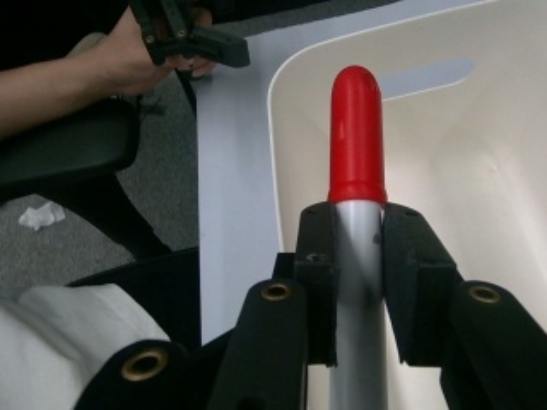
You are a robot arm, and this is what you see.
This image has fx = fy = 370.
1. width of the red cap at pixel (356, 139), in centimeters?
1.8 centimeters
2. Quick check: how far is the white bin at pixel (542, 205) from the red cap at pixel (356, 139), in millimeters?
225 millimeters
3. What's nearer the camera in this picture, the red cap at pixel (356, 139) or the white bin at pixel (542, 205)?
the red cap
